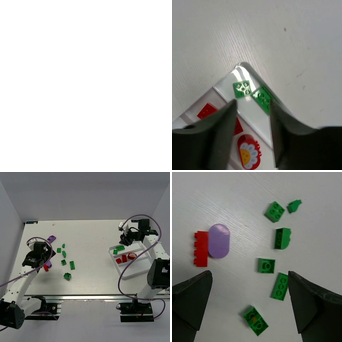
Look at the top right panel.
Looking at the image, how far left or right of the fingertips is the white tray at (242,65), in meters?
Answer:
Left: 0.031 m
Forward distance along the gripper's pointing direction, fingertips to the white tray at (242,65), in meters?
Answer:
0.143 m
